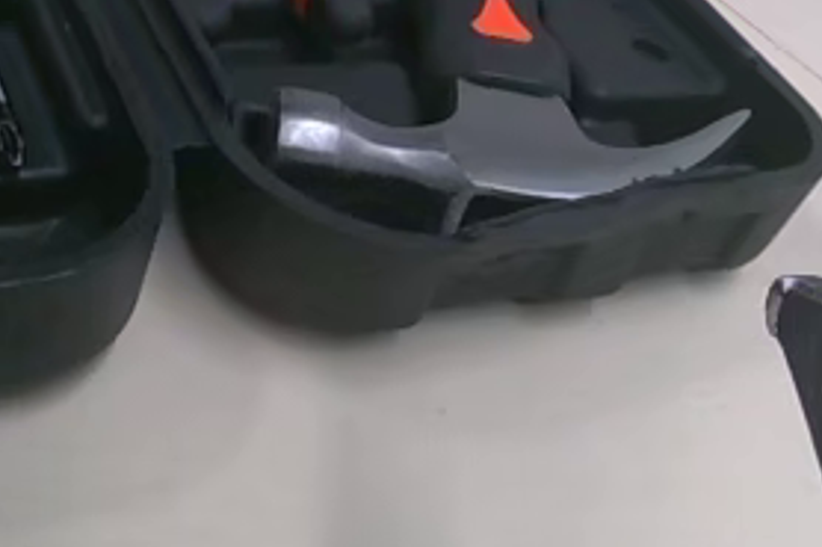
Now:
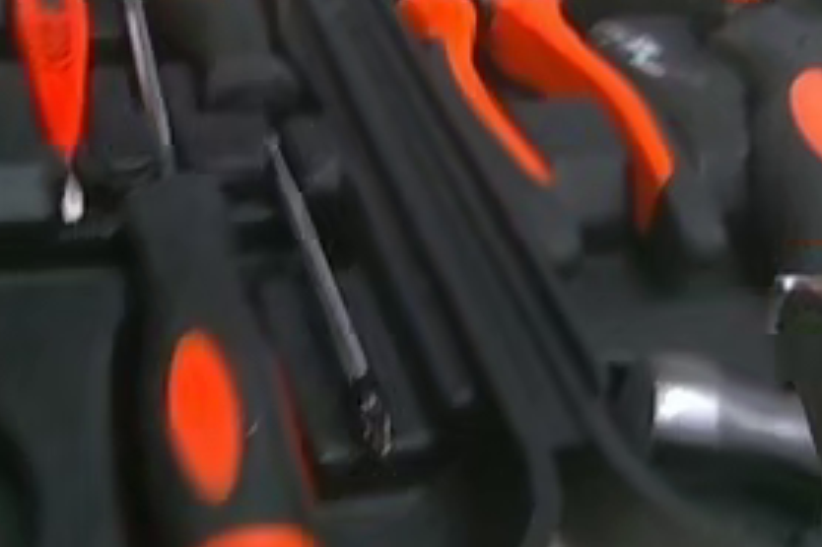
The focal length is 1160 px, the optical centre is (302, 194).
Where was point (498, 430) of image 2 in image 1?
[128, 143]
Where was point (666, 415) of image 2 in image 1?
[290, 135]
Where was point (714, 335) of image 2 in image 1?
[351, 87]
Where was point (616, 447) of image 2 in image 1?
[241, 156]
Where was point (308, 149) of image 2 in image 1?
out of view
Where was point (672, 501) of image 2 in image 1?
[283, 189]
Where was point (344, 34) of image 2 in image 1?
out of view
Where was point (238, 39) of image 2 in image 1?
out of view
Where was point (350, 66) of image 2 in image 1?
out of view
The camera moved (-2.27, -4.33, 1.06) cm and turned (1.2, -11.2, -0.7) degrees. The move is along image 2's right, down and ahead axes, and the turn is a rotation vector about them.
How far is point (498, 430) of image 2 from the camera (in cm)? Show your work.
Same point in image 1: (128, 143)
Lens distortion: small
Without the rotation = (128, 143) rotated by (-1.2, 11.2, 0.7) degrees = (357, 167)
Parallax in y = 167 - 430 = -263 px
Pixels from centre = 167 - 194 = -27 px
Depth = (focal length * move down - pixels from centre * move ahead) / parallax = (1160 * (-4.33) - (-27) * 1.06) / (-263) = (-5022.8 - (-28.62)) / (-263) = -4994.18 / (-263) = 19.0 cm
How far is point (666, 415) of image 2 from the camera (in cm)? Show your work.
Same point in image 1: (290, 135)
Lens distortion: small
Without the rotation = (290, 135) rotated by (-1.2, 11.2, 0.7) degrees = (520, 160)
Parallax in y = 160 - 415 = -255 px
Pixels from centre = 160 - 194 = -34 px
Depth = (focal length * move down - pixels from centre * move ahead) / parallax = (1160 * (-4.33) - (-34) * 1.06) / (-255) = (-5022.8 - (-36.04)) / (-255) = -4986.76 / (-255) = 19.6 cm
